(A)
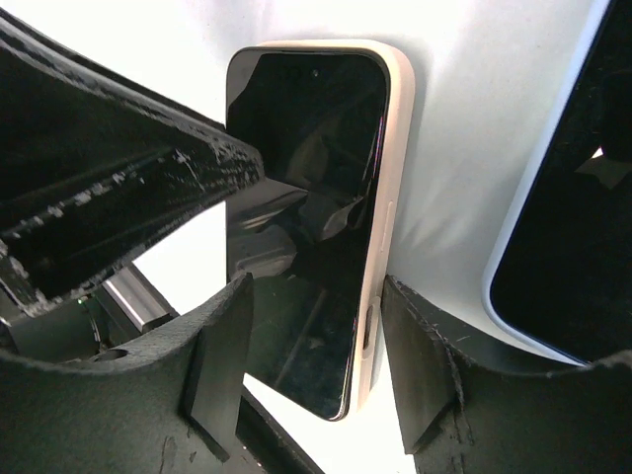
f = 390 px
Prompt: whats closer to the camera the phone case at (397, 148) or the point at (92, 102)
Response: The point at (92, 102)

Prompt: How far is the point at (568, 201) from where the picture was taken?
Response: Around 0.100 metres

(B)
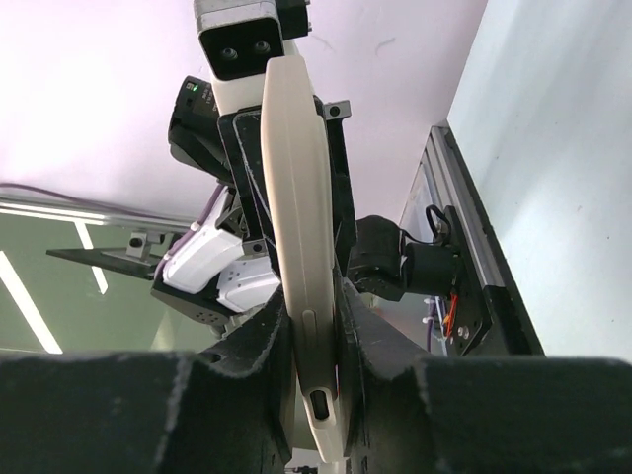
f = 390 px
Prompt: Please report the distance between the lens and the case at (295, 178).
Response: Around 0.080 metres

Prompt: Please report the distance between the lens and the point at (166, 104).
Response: Around 0.672 metres

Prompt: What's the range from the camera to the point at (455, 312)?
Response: Around 0.448 metres

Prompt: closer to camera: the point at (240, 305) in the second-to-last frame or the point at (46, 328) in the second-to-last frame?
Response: The point at (240, 305) in the second-to-last frame

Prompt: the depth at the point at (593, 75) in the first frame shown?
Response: Around 0.091 metres

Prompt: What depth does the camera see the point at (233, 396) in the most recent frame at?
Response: Around 0.046 metres

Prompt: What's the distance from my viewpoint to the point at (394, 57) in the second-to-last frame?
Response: Around 0.115 metres

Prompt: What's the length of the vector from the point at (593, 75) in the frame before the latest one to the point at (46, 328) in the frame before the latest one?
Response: Around 0.346 metres

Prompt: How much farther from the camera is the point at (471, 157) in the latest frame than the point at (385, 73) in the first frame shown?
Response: 0.380 metres

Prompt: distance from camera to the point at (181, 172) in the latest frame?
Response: Around 0.767 metres

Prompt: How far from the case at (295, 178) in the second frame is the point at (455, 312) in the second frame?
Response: Around 0.414 metres

